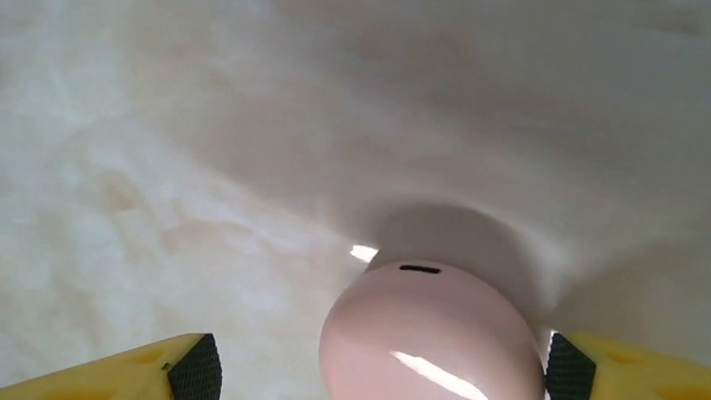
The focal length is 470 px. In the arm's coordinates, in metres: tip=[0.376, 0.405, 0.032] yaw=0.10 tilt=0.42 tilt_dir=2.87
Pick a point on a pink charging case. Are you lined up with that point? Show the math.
Pink charging case: pixel (432, 364)
Where the gripper would land: (386, 354)
Error right in the image ≈ 0.010 m
Error up in the image ≈ 0.000 m
Image right, in the arm's axes = (cos(yaw), sin(yaw)) = (cos(0.10), sin(0.10)) = (0.995, 0.100)
Image up, in the arm's axes = (-sin(yaw), cos(yaw)) = (-0.100, 0.995)
Move = error right * image right + error up * image up = 0.010 * (0.995, 0.100) + 0.000 * (-0.100, 0.995) = (0.010, 0.001) m
Target = tip + move = (0.376, 0.405) + (0.010, 0.001) = (0.386, 0.406) m
Length of the move = sqrt(0.010^2 + 0.001^2) = 0.010 m
Lined up (within 0.02 m)? 0.010 < 0.02, so yes
